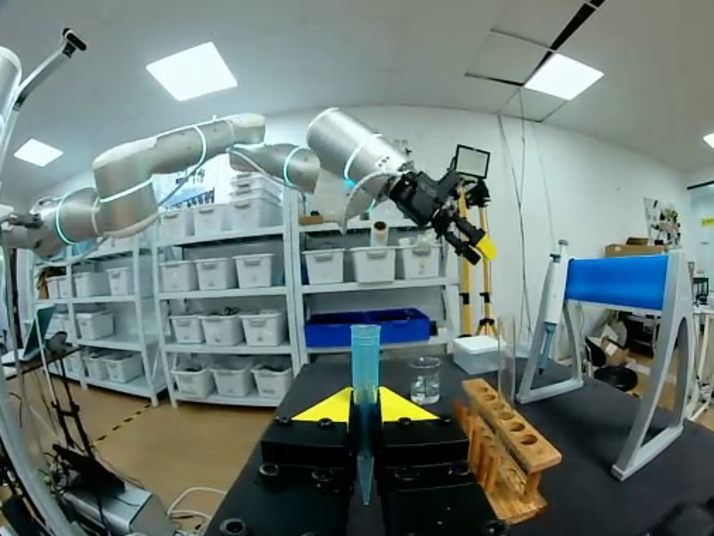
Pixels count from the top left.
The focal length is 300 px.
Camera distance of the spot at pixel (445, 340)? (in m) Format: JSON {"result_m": 2.03}
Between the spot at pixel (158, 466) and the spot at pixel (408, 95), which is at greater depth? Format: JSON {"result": "spot at pixel (408, 95)"}
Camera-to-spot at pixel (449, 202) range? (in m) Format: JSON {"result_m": 0.45}
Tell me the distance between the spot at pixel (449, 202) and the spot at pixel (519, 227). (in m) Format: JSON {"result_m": 2.55}
